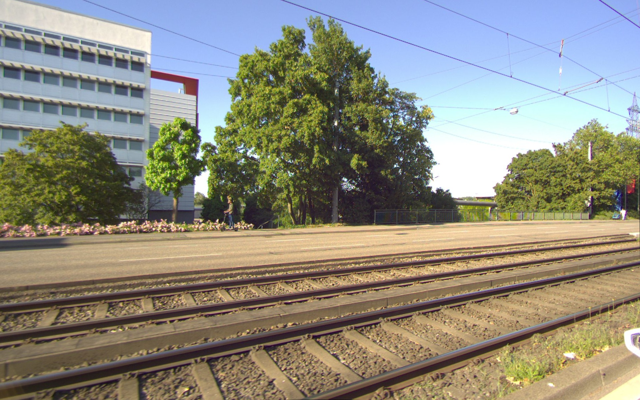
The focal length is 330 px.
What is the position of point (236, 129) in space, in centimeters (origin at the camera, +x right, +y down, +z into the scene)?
(-688, -562, 2634)

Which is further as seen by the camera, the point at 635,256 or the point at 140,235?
the point at 140,235

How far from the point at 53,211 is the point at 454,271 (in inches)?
1243

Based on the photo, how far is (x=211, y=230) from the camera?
18400mm

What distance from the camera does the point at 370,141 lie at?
24.3 meters

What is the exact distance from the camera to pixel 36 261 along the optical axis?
8833 millimetres

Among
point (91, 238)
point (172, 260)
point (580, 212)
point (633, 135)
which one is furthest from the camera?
point (633, 135)

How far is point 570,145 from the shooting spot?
193 ft

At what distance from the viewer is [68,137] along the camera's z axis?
2774cm

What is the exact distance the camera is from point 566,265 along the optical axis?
9165 mm

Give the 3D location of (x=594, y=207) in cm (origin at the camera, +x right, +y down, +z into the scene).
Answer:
(4352, 85, 5254)

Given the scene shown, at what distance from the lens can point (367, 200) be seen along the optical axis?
1140 inches

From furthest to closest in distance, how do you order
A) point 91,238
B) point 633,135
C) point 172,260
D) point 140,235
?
point 633,135 → point 140,235 → point 91,238 → point 172,260

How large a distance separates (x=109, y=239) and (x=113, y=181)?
1631cm

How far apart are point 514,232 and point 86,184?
3198 centimetres

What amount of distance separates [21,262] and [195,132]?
554 inches

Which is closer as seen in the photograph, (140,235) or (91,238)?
(91,238)

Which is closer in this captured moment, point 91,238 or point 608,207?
point 91,238

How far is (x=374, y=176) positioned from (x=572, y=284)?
21216mm

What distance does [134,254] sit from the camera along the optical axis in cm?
1018

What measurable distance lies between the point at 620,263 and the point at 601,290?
13.4 ft

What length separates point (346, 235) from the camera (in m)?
16.8

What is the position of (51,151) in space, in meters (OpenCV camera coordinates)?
(-21.29, -3.80, 25.75)
